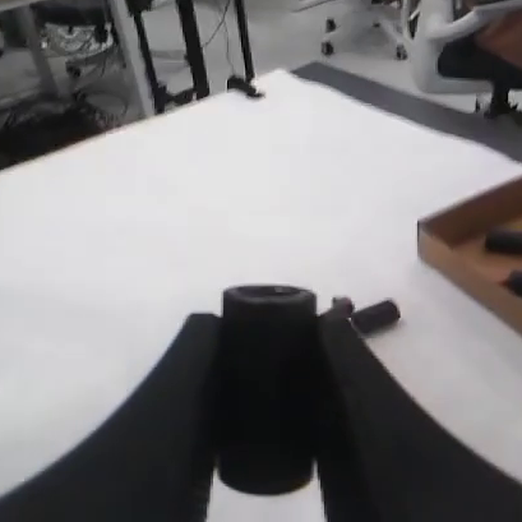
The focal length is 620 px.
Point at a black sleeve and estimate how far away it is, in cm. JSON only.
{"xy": [266, 401], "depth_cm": 10.6}
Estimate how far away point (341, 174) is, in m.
0.680
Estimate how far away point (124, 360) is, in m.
0.479
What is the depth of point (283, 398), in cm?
10.6
